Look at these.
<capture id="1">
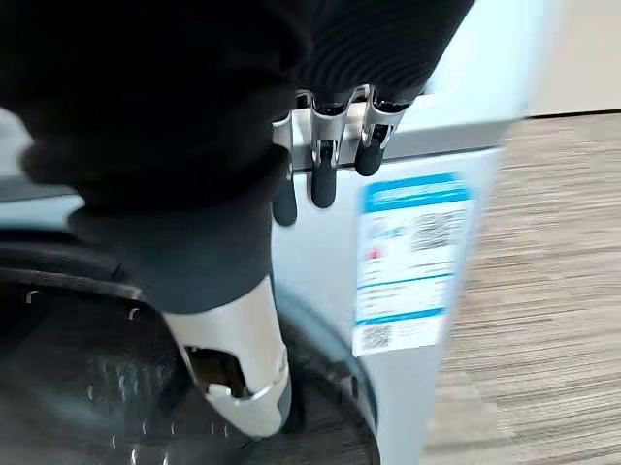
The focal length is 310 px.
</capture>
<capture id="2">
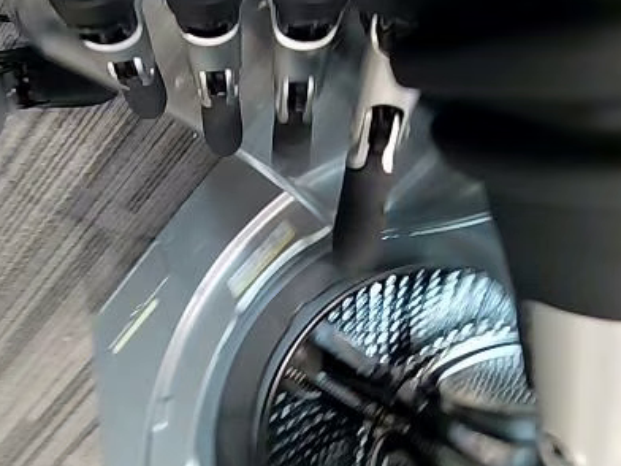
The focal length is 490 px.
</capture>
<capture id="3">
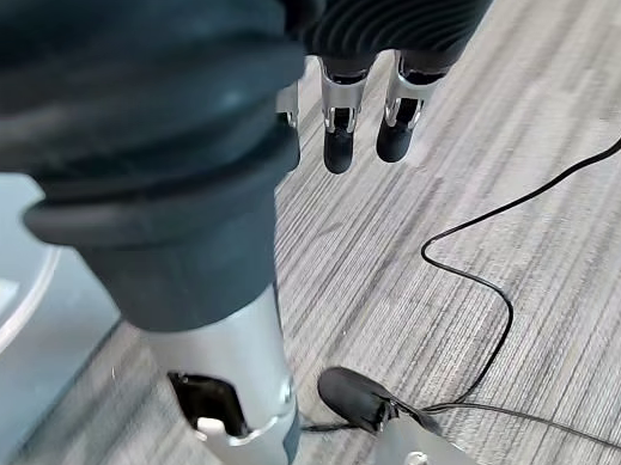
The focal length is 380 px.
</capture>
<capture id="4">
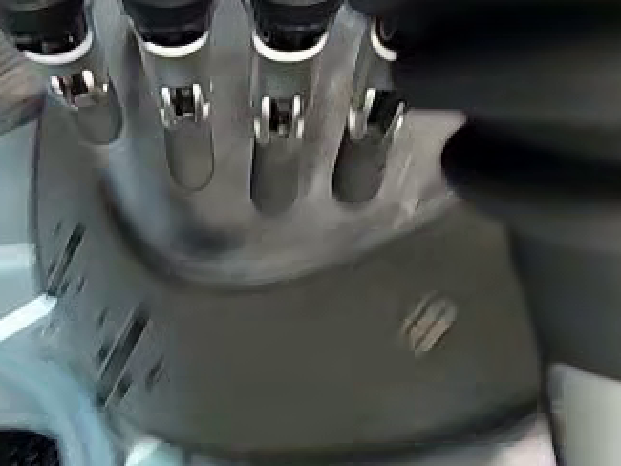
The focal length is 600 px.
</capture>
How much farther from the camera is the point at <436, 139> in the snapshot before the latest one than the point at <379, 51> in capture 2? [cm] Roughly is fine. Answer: 60 cm.
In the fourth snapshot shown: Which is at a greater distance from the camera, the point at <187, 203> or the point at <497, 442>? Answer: The point at <187, 203>.
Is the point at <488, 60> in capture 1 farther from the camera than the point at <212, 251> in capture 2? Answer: Nope.
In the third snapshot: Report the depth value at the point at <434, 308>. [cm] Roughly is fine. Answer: 62 cm.
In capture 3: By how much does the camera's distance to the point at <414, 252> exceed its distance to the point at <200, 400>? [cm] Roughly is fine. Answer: 59 cm.
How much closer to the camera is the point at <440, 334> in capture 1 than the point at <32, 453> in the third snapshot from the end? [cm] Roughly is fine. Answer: 62 cm.
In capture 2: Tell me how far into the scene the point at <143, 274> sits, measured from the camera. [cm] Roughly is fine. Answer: 65 cm.
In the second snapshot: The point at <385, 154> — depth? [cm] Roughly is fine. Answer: 17 cm.
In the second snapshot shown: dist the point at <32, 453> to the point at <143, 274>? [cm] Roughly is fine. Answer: 51 cm.
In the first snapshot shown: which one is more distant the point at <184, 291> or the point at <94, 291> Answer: The point at <94, 291>.
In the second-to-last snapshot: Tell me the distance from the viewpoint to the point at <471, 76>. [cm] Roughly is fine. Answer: 79 cm.
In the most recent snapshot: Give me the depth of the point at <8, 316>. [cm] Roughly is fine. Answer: 36 cm.
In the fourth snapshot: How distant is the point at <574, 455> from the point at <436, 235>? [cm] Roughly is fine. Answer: 13 cm.
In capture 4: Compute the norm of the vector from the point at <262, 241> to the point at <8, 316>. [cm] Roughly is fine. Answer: 23 cm.
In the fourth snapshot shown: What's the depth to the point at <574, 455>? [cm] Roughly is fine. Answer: 7 cm.
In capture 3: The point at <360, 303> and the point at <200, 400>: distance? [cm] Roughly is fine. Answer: 58 cm.
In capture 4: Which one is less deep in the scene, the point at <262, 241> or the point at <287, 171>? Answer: The point at <287, 171>.
